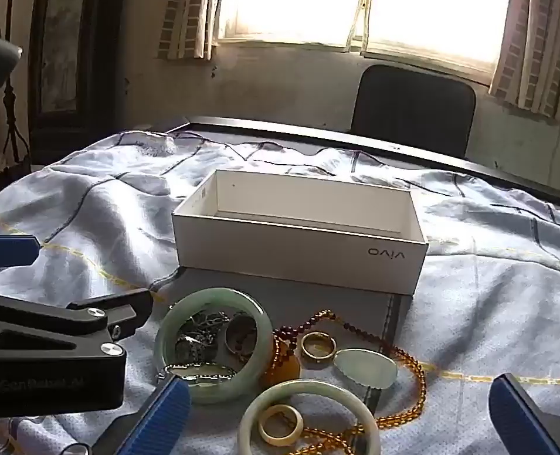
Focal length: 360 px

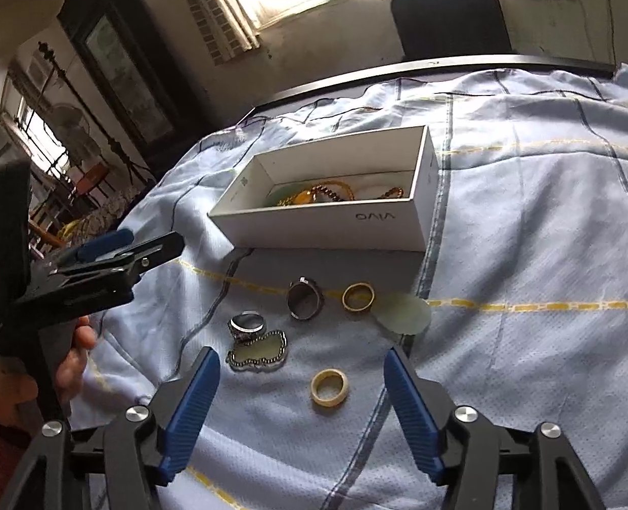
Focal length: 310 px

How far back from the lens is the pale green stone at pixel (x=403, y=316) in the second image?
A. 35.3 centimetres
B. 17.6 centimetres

B

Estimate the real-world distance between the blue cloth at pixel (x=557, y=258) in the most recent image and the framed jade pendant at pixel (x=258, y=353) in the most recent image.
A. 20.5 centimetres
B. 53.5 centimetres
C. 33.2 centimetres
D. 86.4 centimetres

A

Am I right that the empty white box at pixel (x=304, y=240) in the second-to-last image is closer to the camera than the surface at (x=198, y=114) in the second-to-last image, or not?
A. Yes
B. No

A

